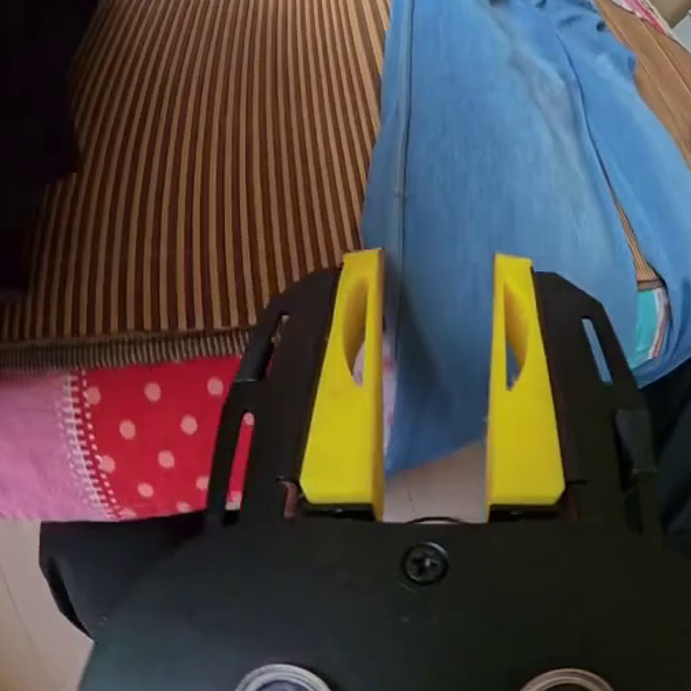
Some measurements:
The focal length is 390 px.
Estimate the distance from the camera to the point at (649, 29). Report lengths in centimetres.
Roughly 73.7 cm.

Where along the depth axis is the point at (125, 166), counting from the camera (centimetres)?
Maybe 22.9 cm.

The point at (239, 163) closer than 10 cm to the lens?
no

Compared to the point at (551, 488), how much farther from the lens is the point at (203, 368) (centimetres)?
It's 15.8 cm farther away.

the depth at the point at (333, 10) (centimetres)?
Maybe 31.6 cm.

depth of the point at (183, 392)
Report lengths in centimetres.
It's roughly 21.7 cm from the lens.

